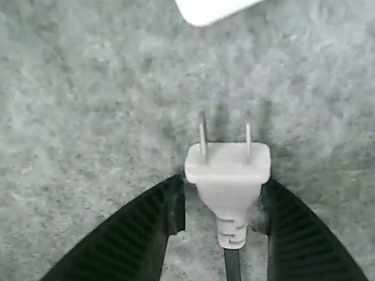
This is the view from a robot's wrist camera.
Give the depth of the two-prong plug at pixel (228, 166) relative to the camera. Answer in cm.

10.4 centimeters from the camera.

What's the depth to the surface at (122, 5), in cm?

Roughly 9.4 centimeters.

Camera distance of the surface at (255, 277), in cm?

I'd say 13.9 centimeters.

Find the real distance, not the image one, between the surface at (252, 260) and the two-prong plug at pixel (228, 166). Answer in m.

About 0.050 meters.

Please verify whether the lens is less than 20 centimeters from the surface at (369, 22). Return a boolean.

True

